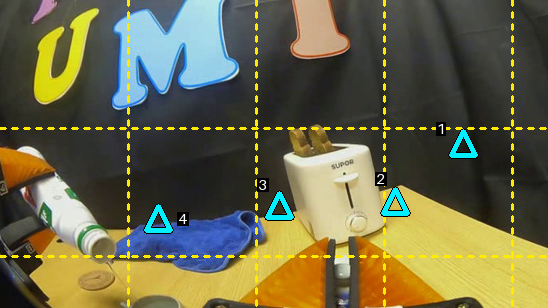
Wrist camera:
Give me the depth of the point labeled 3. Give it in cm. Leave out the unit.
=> 64.8
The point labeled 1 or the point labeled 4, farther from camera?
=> point labeled 4
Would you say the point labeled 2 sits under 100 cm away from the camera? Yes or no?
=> yes
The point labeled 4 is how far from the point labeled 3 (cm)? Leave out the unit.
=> 33.9
